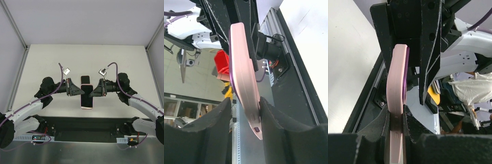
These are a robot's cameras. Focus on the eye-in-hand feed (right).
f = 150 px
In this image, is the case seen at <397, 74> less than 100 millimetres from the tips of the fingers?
Yes.

